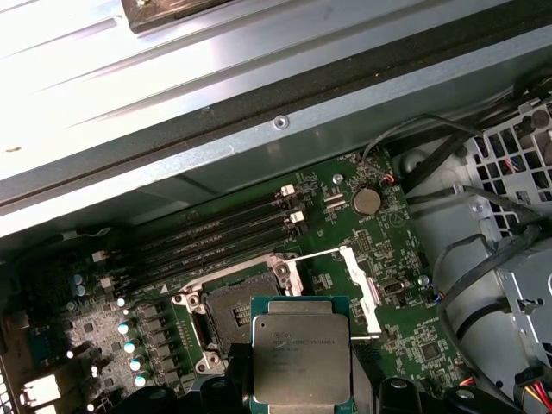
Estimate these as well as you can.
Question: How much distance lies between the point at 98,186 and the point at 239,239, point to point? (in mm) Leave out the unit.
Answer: 151

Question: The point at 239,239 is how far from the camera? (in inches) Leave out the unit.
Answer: 10.3

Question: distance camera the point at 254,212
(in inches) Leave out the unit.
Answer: 10.3

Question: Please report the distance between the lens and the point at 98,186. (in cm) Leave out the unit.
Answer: 11.7

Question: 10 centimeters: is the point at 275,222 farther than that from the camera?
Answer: yes

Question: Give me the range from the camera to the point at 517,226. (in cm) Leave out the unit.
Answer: 23.2

